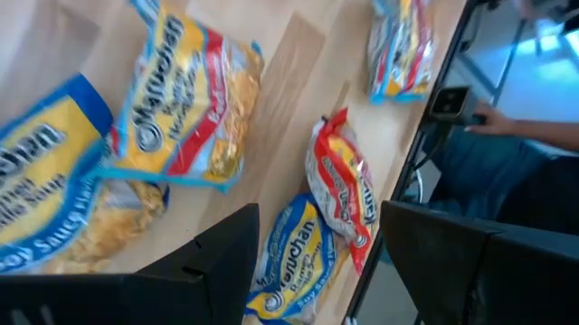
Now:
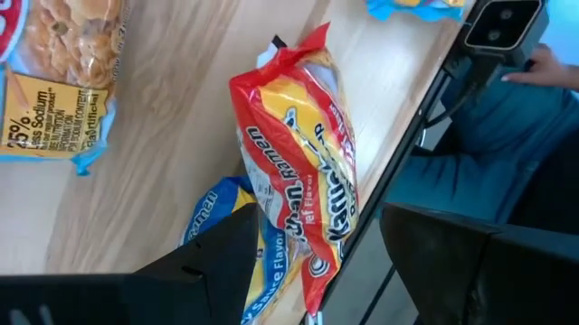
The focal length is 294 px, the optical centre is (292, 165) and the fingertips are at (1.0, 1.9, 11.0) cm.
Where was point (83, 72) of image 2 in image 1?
[239, 138]
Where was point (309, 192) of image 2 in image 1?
[352, 194]
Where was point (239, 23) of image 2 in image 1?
[298, 111]
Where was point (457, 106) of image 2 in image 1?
[433, 152]
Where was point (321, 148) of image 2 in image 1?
[356, 170]
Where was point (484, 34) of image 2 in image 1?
[441, 107]
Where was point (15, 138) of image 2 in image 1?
[210, 169]
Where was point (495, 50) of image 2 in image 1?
[448, 117]
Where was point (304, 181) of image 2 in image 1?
[349, 187]
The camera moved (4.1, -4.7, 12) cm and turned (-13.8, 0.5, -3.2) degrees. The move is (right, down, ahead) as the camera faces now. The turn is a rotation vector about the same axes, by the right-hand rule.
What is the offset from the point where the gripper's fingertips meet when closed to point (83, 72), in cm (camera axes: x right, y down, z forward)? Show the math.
Match in image 1: (239, 138)
Lens distortion: small
Without the rotation = (239, 138) rotated by (13.8, -0.5, 3.2) degrees = (237, 60)
Disparity in x = 237 - 83 = 154 px
Pixels from centre = 237 - 292 = -55 px
Depth = (focal length * move right - pixels from centre * move ahead) / disparity = (294 * 4.1 - (-55) * 12) / 154 = (1205.4 - (-660)) / 154 = 1865.4 / 154 = 12.1 cm
Right of the camera = (x - centre x) * depth / focal length = (83 - 292) * 12.1 / 294 = -8.6 cm
Down from the camera = (y - centre y) * depth / focal length = (72 - 165) * 12.1 / 294 = -3.8 cm
Offset = (right, down, depth) - fingertips = (-8.6, -3.8, 12.1) - (1.0, 1.9, 11.0) = (-9.6, -5.7, 1.1) cm
Would closing now pinch that exact spot? no
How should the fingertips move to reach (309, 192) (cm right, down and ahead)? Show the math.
Match in image 1: (352, 194)
Lens distortion: small
Without the rotation = (352, 194) rotated by (13.8, -0.5, 3.2) degrees = (350, 126)
Disparity in y = 126 - 192 = -66 px
Pixels from centre = 126 - 165 = -39 px
Depth = (focal length * move down - pixels from centre * move ahead) / disparity = (294 * (-4.7) - (-39) * 12) / (-66) = (-1381.8 - (-468)) / (-66) = -913.8 / (-66) = 13.8 cm
Right of the camera = (x - centre x) * depth / focal length = (309 - 292) * 13.8 / 294 = 0.8 cm
Down from the camera = (y - centre y) * depth / focal length = (192 - 165) * 13.8 / 294 = 1.3 cm
Offset = (right, down, depth) - fingertips = (0.8, 1.3, 13.8) - (1.0, 1.9, 11.0) = (-0.2, -0.6, 2.8) cm
Would closing now pinch that exact spot? no
